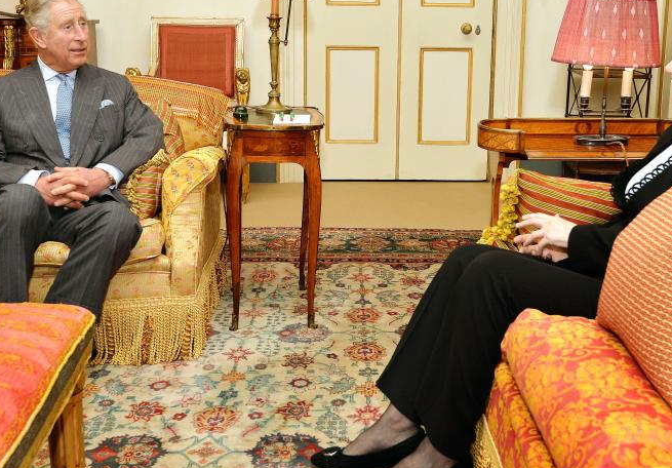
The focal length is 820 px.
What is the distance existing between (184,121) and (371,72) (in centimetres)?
230

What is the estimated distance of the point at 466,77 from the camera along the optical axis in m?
5.29

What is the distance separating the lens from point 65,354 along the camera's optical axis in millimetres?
1695

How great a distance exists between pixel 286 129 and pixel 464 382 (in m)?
1.35

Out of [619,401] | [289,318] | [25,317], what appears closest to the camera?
[619,401]

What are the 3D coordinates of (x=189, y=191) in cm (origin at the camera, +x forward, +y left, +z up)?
(277, 49, 14)

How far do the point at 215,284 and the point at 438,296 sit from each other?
4.63 ft

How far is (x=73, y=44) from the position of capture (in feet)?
9.18

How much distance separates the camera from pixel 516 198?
229cm

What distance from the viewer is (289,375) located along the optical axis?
8.73ft

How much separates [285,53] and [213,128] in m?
2.04

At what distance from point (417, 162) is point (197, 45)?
160 cm

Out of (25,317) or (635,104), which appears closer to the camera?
(25,317)

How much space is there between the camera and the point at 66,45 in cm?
279

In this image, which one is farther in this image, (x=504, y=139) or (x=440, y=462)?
(x=504, y=139)

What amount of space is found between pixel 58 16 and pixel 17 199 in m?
0.65

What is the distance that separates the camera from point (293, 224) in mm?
4396

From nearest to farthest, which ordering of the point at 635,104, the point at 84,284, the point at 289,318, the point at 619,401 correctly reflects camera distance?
the point at 619,401, the point at 84,284, the point at 289,318, the point at 635,104

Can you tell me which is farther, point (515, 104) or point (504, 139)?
point (515, 104)

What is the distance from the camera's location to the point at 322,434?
7.51ft

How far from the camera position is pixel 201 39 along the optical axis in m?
4.97

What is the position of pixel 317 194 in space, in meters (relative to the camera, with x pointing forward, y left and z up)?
(2.99, 0.07, 0.14)

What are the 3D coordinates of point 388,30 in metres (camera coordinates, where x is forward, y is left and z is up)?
(5.23, -0.34, 1.31)
